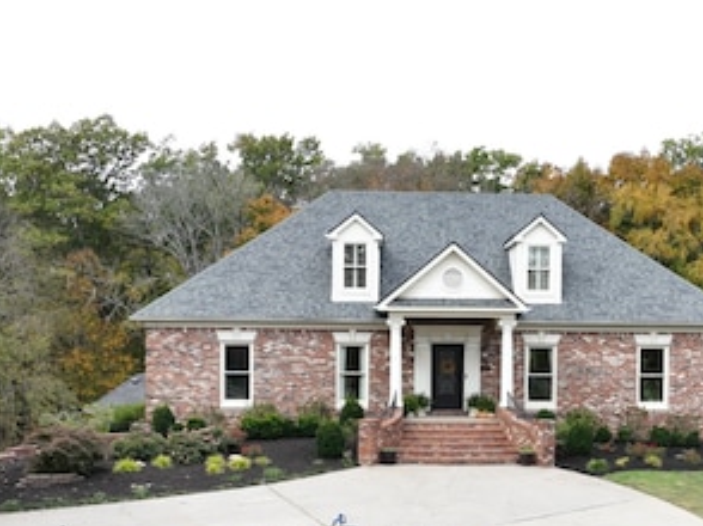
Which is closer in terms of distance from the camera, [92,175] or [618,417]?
[618,417]

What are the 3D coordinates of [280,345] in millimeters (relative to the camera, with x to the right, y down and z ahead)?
(-1930, 2379, 25264)

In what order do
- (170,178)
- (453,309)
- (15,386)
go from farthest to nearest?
(170,178), (15,386), (453,309)

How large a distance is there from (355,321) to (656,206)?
15148 millimetres

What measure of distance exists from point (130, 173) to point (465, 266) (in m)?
25.1

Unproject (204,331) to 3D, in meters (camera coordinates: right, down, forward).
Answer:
(-4.04, 1.98, 25.38)

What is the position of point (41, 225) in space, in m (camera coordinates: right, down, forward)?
(-13.77, -1.47, 42.41)

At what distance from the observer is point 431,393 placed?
2533 centimetres

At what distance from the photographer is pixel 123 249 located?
43.5 meters

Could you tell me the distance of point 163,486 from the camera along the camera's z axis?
1791 cm

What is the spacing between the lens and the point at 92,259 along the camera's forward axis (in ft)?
128

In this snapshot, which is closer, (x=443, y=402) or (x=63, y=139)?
(x=443, y=402)

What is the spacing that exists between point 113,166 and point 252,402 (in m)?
22.7

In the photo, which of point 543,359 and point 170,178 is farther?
point 170,178

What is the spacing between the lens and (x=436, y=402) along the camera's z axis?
2541 cm

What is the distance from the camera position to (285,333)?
2532cm

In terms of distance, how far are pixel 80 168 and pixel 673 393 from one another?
30.2 m

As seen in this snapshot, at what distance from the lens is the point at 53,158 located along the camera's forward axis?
42.9 metres

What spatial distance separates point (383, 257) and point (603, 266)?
264 inches

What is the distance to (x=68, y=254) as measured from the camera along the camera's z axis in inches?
1623

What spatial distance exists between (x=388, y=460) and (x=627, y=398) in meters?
8.26

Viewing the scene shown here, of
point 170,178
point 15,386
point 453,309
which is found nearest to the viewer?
point 453,309

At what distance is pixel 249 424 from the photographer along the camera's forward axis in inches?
930
